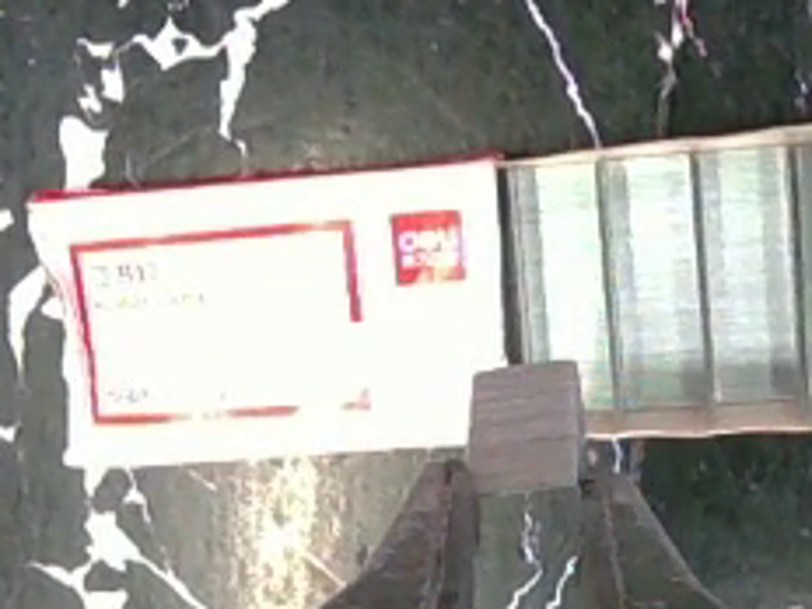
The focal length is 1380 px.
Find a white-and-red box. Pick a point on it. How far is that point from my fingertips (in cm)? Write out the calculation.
Where the fingertips would meet: at (536, 516), depth: about 14.9 cm
White-and-red box: at (295, 313), depth: about 19.1 cm
Forward = object depth - fingertip depth = 19.1 - 14.9 = 4.2 cm
Right of the fingertips: about -3.4 cm
Down from the fingertips: about -2.3 cm
Total distance = sqrt(forward^2 + right^2 + down^2) = sqrt(4.2^2 + (-3.4)^2 + (-2.3)^2) = 5.9 cm
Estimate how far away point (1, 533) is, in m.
0.214
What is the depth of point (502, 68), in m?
0.193
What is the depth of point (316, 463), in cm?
20.5
